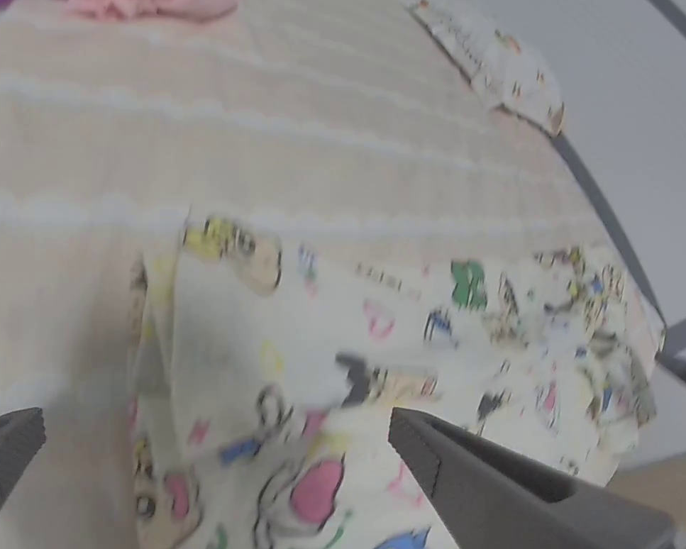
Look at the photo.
Judging by eye, point column 19, row 72 is 12.7 centimeters from the camera.
The straight-line distance between point column 128, row 527 and point column 125, row 188 is 14.3 centimeters.
Straight-line distance, point column 362, row 97 to point column 19, row 72: 28.5 centimeters.
From where the picture was taken, point column 198, row 54 is about 22.1 centimeters away.
Point column 128, row 527 is at a depth of 9.8 centimeters.
The camera is separated from point column 131, row 377 by 11.9 centimeters.
Seen from the camera, of point column 362, row 97 and point column 450, row 106 the further one is point column 450, row 106.
Relative to the camera, point column 125, row 188 sits at a depth of 14.8 centimeters.
